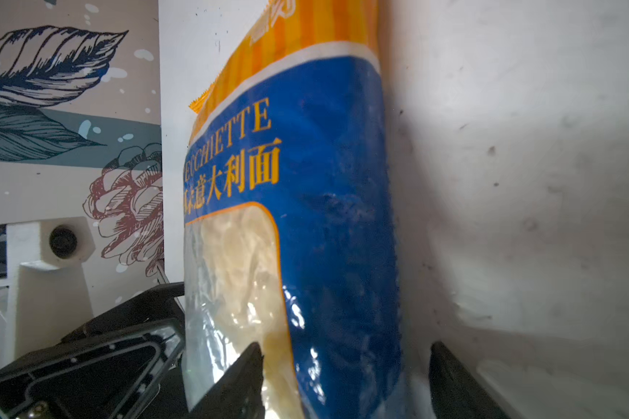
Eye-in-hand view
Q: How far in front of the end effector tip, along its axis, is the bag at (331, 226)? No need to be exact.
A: About 1 cm along the axis.
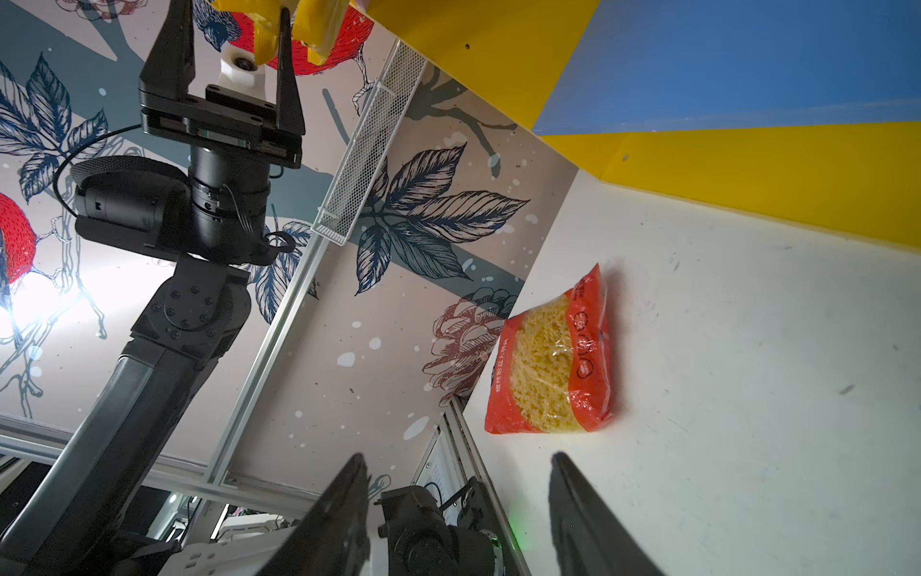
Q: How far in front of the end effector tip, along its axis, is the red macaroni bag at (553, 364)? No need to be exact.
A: About 24 cm along the axis.
